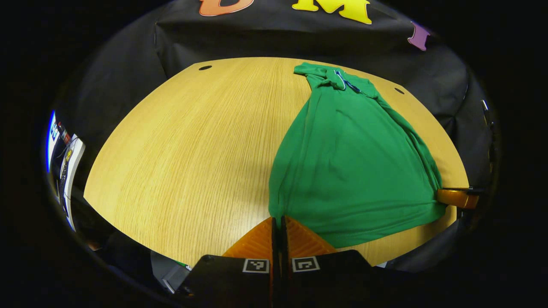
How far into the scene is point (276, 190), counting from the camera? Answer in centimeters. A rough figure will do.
The depth is 14 centimeters.
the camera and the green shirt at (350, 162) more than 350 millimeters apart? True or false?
False
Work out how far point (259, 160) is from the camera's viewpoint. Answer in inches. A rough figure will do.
About 6 inches from the camera.
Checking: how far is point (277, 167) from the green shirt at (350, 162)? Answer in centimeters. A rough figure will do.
10 centimeters or so.
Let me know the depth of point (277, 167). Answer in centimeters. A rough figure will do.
15 centimeters, roughly.
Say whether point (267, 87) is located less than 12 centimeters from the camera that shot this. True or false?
False
